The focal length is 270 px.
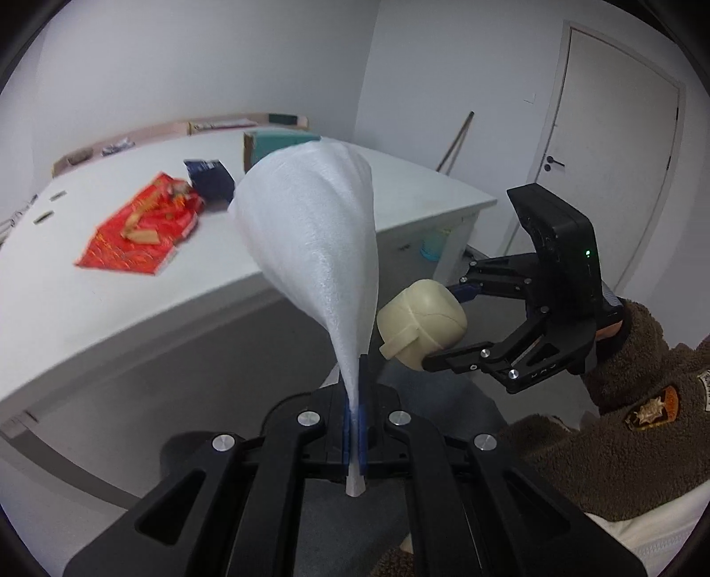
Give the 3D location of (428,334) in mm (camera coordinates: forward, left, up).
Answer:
(210, -57, -31)

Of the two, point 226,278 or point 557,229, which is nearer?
point 557,229

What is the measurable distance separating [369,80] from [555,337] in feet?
8.393

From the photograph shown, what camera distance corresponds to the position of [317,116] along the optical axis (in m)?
1.857

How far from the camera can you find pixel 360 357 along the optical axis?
0.116 meters

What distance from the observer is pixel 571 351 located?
148mm

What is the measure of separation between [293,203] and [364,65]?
2.580 meters

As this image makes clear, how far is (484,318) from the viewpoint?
4.678 feet

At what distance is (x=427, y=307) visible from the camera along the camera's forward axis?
214 millimetres

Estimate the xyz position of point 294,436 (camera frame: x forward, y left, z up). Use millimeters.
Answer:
(72, 18, -42)

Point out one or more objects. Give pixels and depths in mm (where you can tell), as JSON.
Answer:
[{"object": "white door", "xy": [617, 146]}, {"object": "stick", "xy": [455, 142], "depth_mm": 1642}, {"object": "teal box", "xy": [275, 144], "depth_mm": 324}, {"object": "white desk", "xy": [111, 310]}]

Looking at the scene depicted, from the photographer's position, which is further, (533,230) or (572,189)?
(572,189)

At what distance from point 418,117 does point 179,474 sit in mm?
2267

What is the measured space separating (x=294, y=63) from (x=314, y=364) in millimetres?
1984

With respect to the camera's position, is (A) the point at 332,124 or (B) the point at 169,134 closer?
(B) the point at 169,134

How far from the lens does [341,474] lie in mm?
69

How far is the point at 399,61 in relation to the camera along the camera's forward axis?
161.5 cm

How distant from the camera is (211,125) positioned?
1.211 metres
